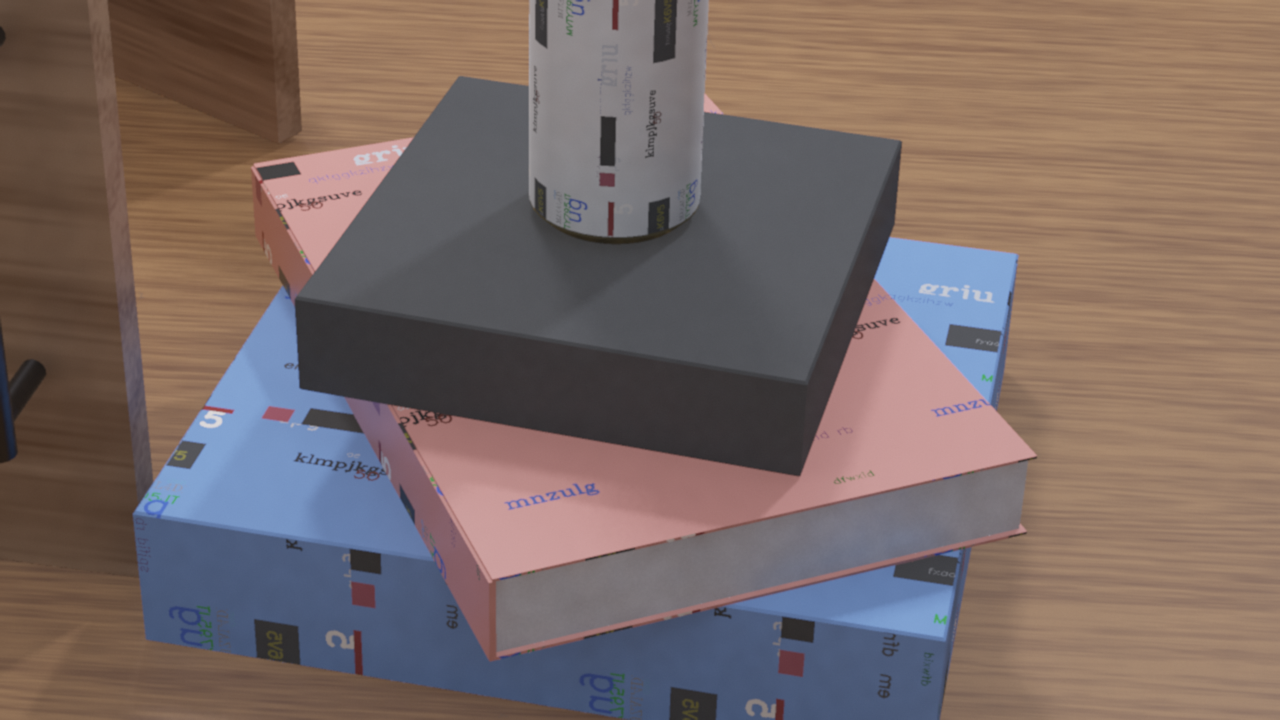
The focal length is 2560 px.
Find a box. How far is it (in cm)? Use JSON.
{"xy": [606, 320], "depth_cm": 74.3}
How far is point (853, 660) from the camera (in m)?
0.732
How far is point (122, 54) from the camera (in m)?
1.091
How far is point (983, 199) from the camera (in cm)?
103.6
